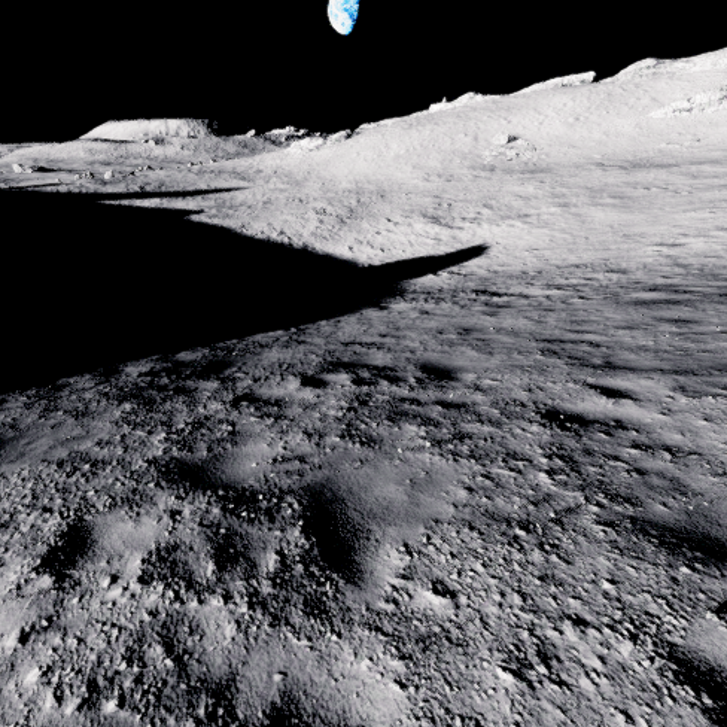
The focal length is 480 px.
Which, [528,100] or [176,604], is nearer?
[176,604]

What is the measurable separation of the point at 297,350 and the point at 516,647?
802 centimetres

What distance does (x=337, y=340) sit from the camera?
11.2m

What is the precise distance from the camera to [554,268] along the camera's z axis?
74.4 ft

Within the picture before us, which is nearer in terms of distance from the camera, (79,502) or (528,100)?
(79,502)

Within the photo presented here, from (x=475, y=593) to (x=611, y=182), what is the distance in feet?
153

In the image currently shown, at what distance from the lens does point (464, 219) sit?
39.2 m

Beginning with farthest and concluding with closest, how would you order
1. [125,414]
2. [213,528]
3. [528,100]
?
[528,100]
[125,414]
[213,528]

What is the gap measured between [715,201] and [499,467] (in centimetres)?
3461

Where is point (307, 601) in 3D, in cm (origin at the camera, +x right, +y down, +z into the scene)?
(-35, 146, 301)

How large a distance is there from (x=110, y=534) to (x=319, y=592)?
1807mm

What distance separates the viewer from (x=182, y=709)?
242cm

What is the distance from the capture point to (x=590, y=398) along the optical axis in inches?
228

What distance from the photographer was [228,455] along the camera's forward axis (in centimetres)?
495

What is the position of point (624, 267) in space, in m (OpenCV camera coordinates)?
(10.85, -4.02, 19.67)

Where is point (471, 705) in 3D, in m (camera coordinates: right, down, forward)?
(0.51, 1.63, 2.35)

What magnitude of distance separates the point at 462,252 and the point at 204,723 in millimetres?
31806

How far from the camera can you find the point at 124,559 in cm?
345

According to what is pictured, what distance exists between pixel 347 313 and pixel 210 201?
5174 centimetres

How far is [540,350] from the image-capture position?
834 centimetres

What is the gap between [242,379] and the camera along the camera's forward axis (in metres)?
7.84

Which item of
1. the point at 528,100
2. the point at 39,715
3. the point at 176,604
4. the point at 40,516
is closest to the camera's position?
the point at 39,715
